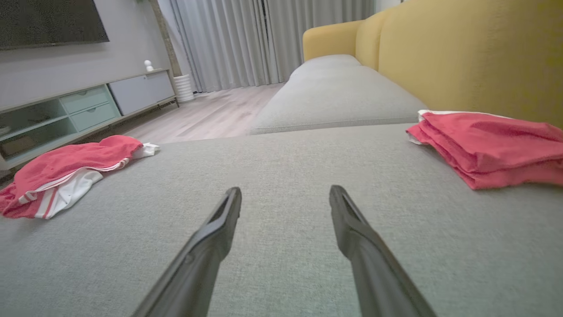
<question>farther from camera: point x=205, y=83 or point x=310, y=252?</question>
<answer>point x=205, y=83</answer>
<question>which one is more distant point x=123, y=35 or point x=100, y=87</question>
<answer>point x=123, y=35</answer>
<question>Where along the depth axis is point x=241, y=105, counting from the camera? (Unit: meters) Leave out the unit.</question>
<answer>2.58</answer>
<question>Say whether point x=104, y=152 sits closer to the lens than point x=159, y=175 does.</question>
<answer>no</answer>
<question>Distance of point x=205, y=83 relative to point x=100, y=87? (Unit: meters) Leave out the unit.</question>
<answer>2.08</answer>
